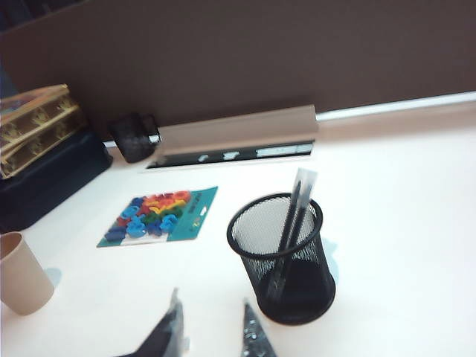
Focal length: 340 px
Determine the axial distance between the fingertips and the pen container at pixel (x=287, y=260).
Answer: The pen container at pixel (x=287, y=260): 0.144m.
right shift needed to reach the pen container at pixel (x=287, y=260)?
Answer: yes
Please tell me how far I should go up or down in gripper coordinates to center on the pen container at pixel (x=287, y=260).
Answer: Move the gripper 0.126m down.
